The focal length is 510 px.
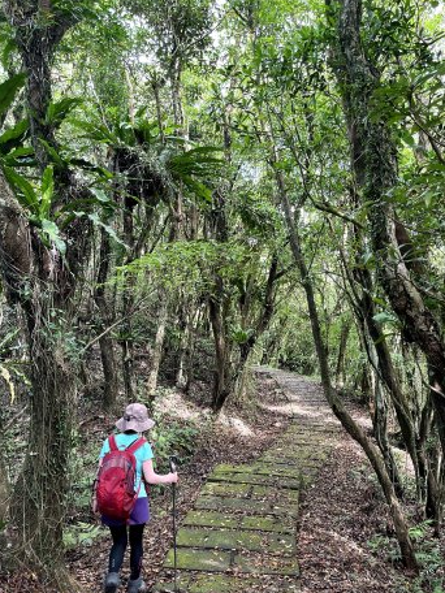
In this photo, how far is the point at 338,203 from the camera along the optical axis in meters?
6.18

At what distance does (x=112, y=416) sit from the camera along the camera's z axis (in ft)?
25.1

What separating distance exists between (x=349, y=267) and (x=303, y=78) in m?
1.78

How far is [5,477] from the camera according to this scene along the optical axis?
12.1 ft

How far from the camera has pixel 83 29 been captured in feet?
21.2

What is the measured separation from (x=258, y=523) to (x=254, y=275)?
4.98 metres

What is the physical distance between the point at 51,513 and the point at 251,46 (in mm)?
5947

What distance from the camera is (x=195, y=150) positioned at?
5.25 metres

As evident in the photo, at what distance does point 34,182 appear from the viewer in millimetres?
5080

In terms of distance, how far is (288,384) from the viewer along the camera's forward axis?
16.5 m

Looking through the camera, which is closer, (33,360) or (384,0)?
(33,360)

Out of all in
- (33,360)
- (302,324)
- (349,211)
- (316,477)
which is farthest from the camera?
(302,324)

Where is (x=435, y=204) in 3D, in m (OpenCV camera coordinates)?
(1.20, -0.51, 2.85)

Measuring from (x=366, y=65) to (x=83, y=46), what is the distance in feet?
12.9

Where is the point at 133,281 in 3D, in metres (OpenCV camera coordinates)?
(-1.24, -0.20, 7.17)

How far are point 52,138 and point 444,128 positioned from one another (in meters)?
3.02

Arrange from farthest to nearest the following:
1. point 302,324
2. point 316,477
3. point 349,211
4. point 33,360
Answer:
point 302,324 > point 316,477 > point 349,211 > point 33,360

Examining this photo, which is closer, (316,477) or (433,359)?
(433,359)

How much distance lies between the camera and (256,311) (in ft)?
36.4

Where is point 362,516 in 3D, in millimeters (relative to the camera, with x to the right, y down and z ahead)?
(1632, 2573, 5714)

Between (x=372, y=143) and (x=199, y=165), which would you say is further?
(x=199, y=165)

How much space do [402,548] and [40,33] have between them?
539 centimetres

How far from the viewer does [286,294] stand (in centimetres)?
1185
